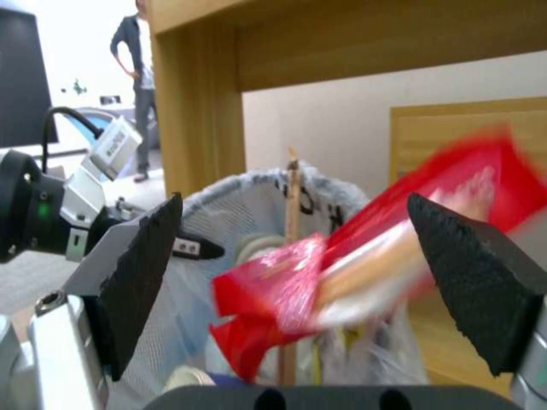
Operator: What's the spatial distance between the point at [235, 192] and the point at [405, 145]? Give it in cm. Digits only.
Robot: 35.2
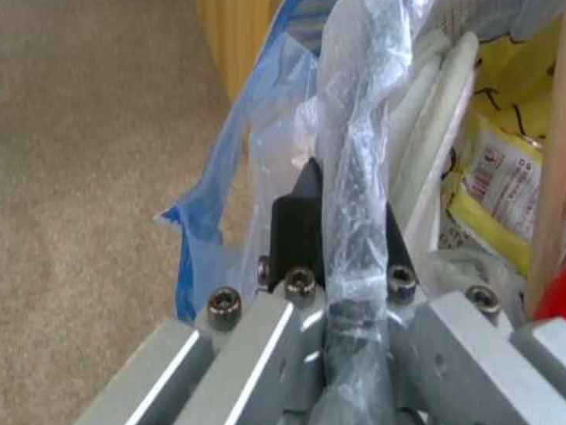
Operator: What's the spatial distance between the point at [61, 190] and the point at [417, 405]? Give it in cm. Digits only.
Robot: 61.4
